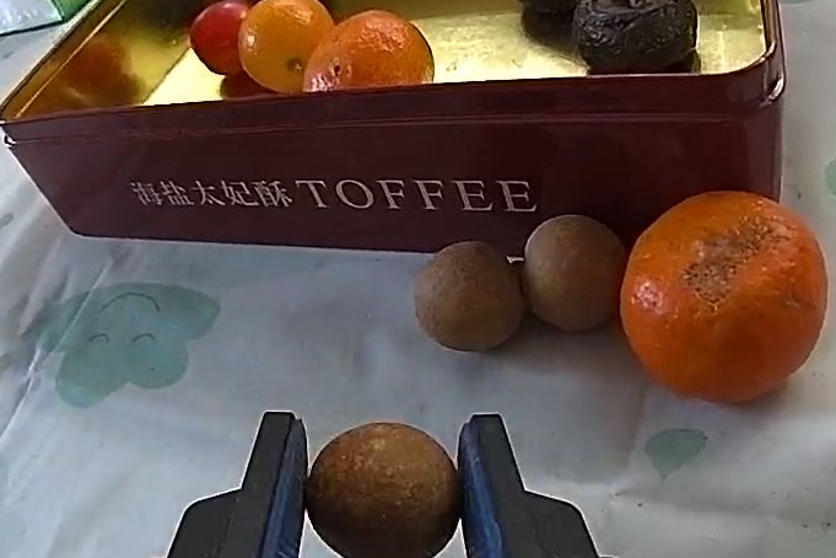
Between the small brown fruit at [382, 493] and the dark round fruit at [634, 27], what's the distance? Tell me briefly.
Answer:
Roughly 6.0 inches in a straight line.
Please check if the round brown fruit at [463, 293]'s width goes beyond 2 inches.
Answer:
no
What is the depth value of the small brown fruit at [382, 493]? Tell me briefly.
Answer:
4.1 inches.
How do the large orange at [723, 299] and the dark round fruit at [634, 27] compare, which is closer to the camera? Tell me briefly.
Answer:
Looks like the large orange.
